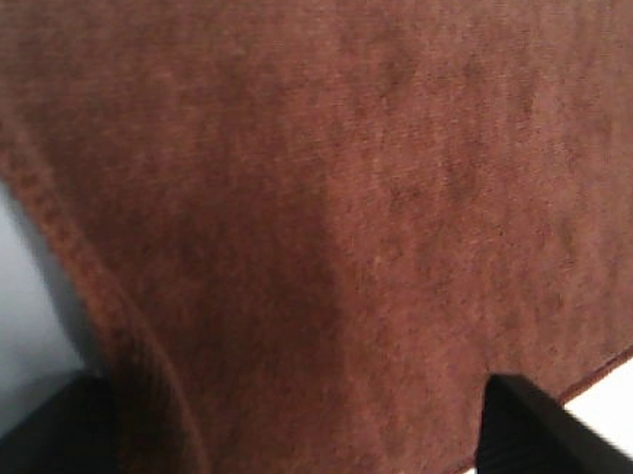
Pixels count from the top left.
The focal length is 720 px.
- what is distance of the spot at pixel (95, 338) to the camera
(Unit: inches) Just the number.
= 4.7
- Going by depth from the camera, is the spot at pixel (109, 252) the nearer one relative to the spot at pixel (571, 114)?
= Yes
- Check: the spot at pixel (514, 205) nearer than 20 in to camera?
= Yes
- Find the distance between the spot at pixel (387, 358) and the spot at pixel (514, 205). (Unit: inches) Just the number.
= 2.6
- Camera distance of the spot at pixel (393, 288)? (Unit: inches) Just the number.
= 6.8
